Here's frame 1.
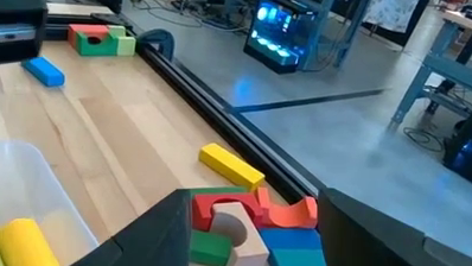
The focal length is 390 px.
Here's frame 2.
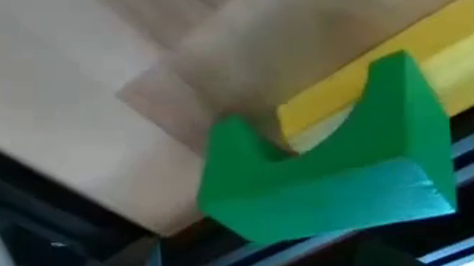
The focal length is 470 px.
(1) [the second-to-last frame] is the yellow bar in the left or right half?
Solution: Left.
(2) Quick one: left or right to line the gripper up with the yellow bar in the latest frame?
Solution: Right.
